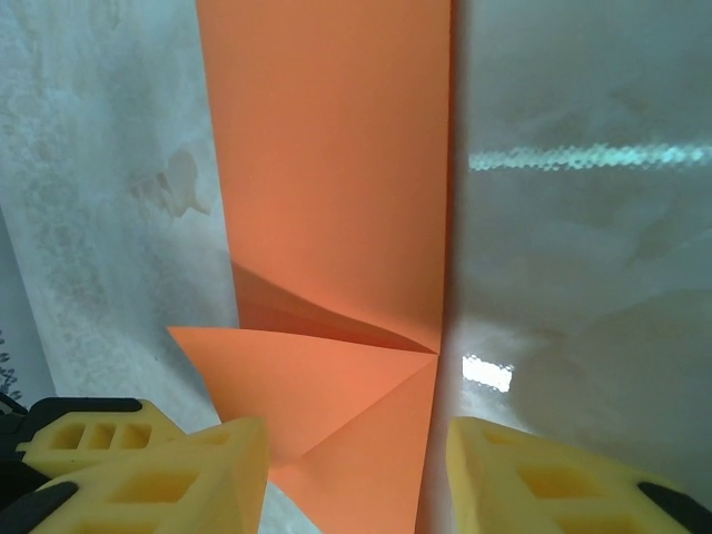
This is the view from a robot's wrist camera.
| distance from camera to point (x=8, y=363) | 0.599 m |
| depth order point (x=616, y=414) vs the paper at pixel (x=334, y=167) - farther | the paper at pixel (x=334, y=167) |
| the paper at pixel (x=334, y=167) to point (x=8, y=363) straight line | 0.694 m |
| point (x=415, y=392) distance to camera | 0.117 m |
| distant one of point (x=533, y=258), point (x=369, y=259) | point (x=369, y=259) |
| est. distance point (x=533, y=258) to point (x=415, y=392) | 0.050 m |
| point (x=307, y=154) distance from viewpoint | 0.125 m |
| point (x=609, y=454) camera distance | 0.086 m |
